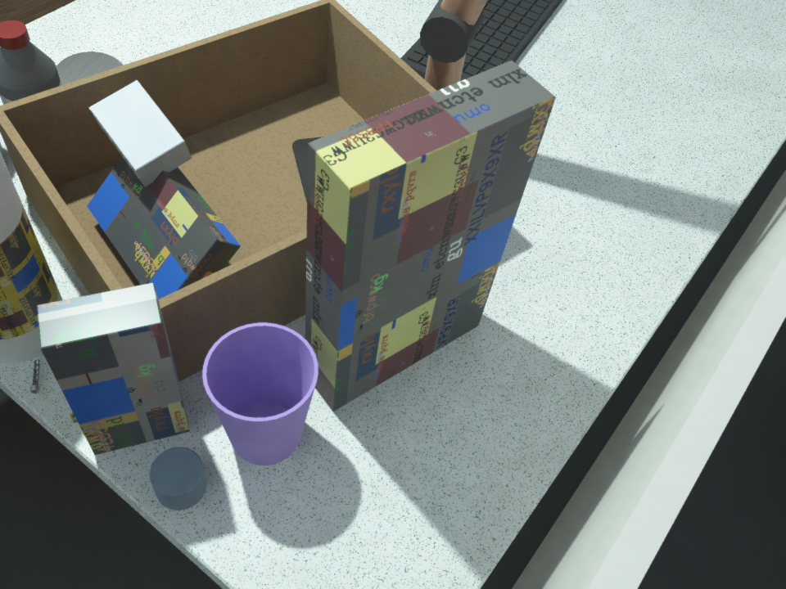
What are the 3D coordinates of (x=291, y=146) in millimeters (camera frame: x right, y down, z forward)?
(-123, -179, 914)

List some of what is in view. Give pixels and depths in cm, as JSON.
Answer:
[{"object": "cylinder", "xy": [178, 478], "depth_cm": 62.3}]

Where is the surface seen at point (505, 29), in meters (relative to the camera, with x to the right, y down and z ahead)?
(0.160, -0.377, 1.078)

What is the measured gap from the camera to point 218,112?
0.909 metres

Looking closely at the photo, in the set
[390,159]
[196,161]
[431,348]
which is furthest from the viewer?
[196,161]

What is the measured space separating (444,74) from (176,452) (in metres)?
0.494

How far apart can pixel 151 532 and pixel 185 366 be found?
2.321ft

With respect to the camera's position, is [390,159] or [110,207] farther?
[110,207]

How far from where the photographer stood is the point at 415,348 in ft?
2.374

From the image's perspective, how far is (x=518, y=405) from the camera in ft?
2.413

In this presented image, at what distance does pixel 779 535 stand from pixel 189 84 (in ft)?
4.196

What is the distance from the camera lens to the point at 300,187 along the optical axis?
87.4cm

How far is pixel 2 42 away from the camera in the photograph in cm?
74.1

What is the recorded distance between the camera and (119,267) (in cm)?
78.1

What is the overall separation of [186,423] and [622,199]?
574mm

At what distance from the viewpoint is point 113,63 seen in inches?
36.32

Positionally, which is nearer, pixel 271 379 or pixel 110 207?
pixel 271 379

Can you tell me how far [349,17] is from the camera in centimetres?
88.3
